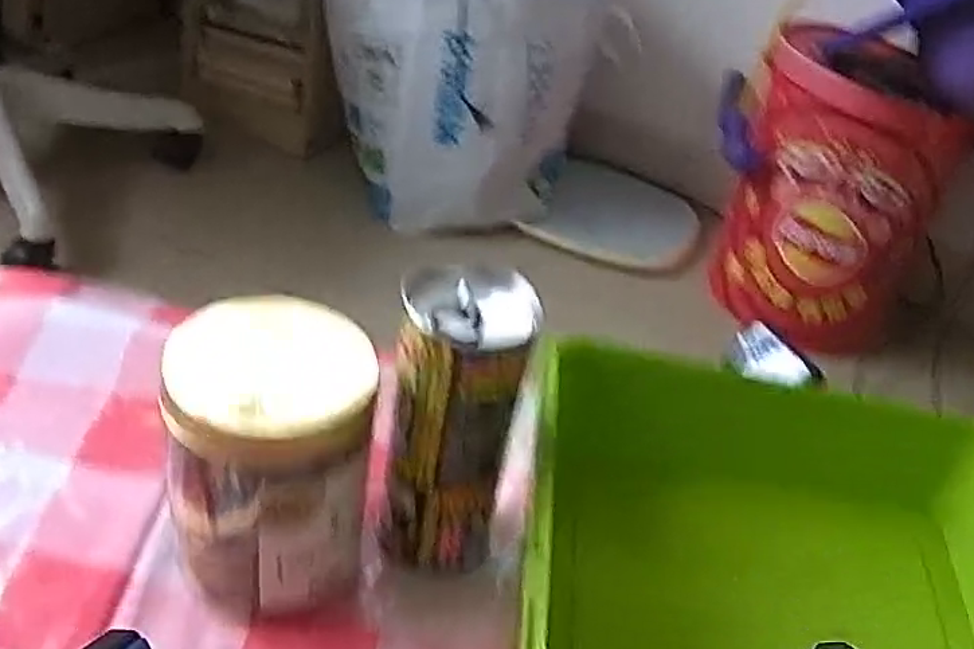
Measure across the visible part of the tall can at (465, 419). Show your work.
Real size ≈ 4.5 cm
Edges: (397, 413), (510, 423)
Size in pixels = √((510 − 397)² + (423 − 413)²) = 113 px
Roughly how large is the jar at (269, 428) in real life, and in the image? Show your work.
Real size ≈ 12.7 cm
Edges: (269, 297), (269, 613)
Size in pixels = 613 − 297 = 316 px
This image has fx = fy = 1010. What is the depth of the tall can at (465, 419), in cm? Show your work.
Depth = focal length × real size / size in pixels = 1010 × 4.5 / 113 = 40.2 cm
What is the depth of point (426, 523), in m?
0.42
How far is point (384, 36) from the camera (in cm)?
112.9
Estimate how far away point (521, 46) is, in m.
1.12
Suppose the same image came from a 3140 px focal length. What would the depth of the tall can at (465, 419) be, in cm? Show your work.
Depth = focal length × real size / size in pixels = 3140 × 4.5 / 113 = 125.0 cm
